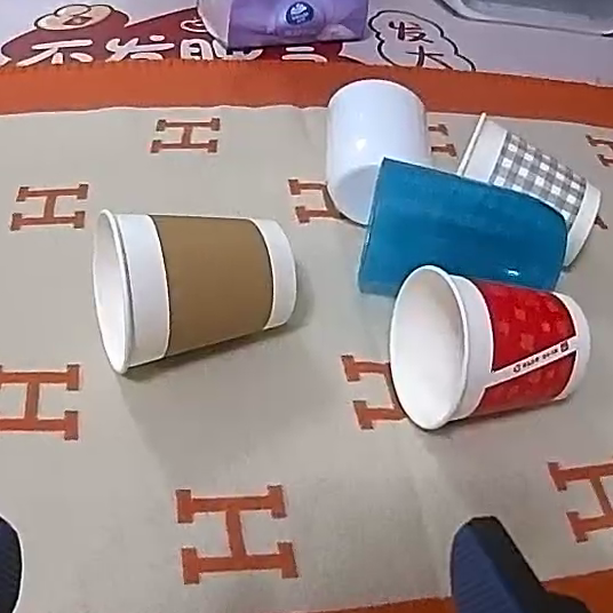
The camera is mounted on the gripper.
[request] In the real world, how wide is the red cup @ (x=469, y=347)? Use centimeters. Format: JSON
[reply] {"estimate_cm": 5.9}
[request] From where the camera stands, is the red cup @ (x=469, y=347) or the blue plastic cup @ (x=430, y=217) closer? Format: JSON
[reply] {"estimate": "red cup"}
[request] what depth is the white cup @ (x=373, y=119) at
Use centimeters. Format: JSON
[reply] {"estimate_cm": 41.9}
